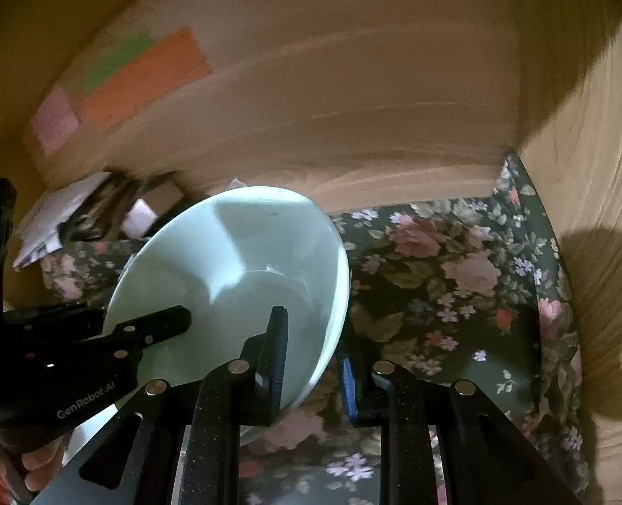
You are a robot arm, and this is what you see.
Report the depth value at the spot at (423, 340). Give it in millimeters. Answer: 191
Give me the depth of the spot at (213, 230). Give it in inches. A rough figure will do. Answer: 7
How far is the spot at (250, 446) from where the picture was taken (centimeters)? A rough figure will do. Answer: 16
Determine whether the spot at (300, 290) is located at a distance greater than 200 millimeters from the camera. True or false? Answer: False
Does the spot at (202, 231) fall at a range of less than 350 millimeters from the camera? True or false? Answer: True
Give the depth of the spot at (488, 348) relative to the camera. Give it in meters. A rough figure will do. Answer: 0.17
